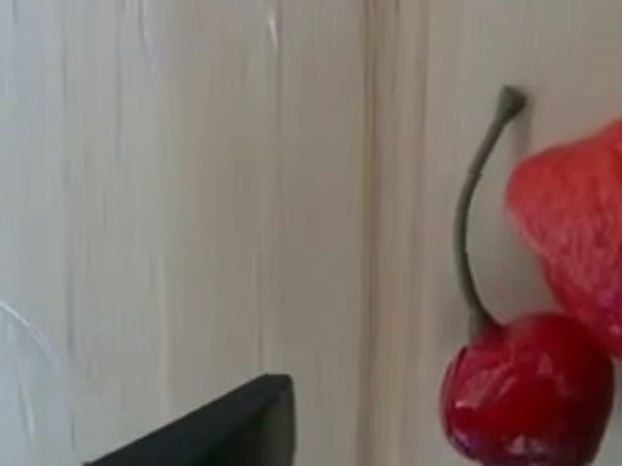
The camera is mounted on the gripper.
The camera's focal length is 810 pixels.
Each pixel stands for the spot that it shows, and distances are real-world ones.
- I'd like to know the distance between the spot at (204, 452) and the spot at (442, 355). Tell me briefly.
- It comes to 46 millimeters.
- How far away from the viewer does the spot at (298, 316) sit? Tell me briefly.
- Around 124 millimeters.
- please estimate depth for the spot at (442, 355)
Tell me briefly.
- About 117 millimeters.
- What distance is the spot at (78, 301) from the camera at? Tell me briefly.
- Maybe 136 millimeters.
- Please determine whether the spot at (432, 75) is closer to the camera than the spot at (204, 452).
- no
